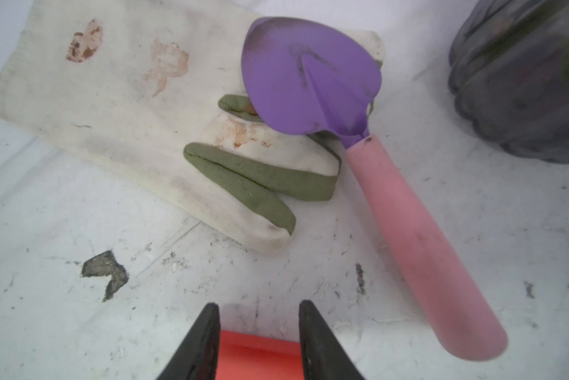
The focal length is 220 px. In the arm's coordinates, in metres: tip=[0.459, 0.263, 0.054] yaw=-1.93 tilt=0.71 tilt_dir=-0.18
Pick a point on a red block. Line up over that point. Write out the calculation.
Red block: at (257, 359)
Where the gripper would land: (263, 294)
Gap right in the picture ≈ -0.002 m
Gap up in the picture ≈ -0.025 m
Picture right, in the arm's axes = (cos(yaw), sin(yaw)) = (cos(-1.93), sin(-1.93)) = (-0.352, -0.936)
Picture up, in the arm's axes = (-sin(yaw), cos(yaw)) = (0.936, -0.352)
Move = gap right × picture right + gap up × picture up = -0.002 × (-0.352, -0.936) + (-0.025) × (0.936, -0.352) = (-0.023, 0.011) m
Goal = tip + move = (0.459, 0.263) + (-0.023, 0.011) = (0.436, 0.274) m
Distance to move = √((-0.023)² + 0.011²) = 0.025 m
Lined up before moving (within 0.02 m)? 0.025 ≥ 0.02, so no
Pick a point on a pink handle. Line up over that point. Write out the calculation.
Pink handle: at (425, 249)
Where the gripper would land: (263, 294)
Gap right in the picture ≈ 0.075 m
Gap up in the picture ≈ 0.024 m
Picture right, in the arm's axes = (cos(yaw), sin(yaw)) = (cos(-1.93), sin(-1.93)) = (-0.352, -0.936)
Picture up, in the arm's axes = (-sin(yaw), cos(yaw)) = (0.936, -0.352)
Move = gap right × picture right + gap up × picture up = 0.075 × (-0.352, -0.936) + 0.024 × (0.936, -0.352) = (-0.004, -0.079) m
Goal = tip + move = (0.459, 0.263) + (-0.004, -0.079) = (0.455, 0.184) m
Distance to move = √((-0.004)² + (-0.079)²) = 0.079 m
Lined up before moving (within 0.02 m)? 0.079 ≥ 0.02, so no
